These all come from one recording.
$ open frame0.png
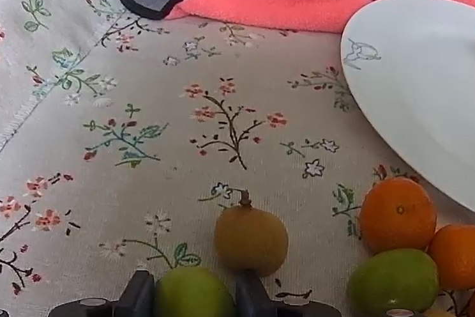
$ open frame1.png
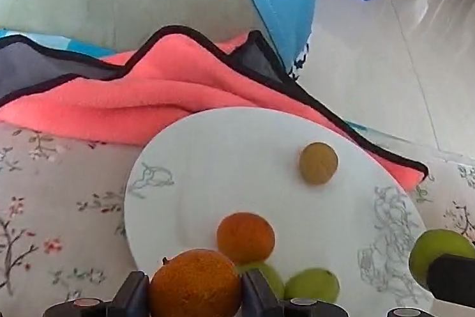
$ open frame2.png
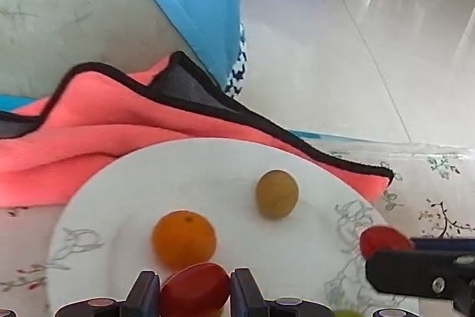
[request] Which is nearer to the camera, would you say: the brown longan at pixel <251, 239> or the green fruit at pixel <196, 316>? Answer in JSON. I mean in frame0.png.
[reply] {"result": "green fruit"}
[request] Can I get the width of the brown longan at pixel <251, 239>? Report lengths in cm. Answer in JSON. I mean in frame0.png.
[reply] {"result_cm": 3.0}
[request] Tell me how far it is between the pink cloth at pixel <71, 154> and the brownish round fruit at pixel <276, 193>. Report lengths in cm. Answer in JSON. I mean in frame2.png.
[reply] {"result_cm": 12.8}
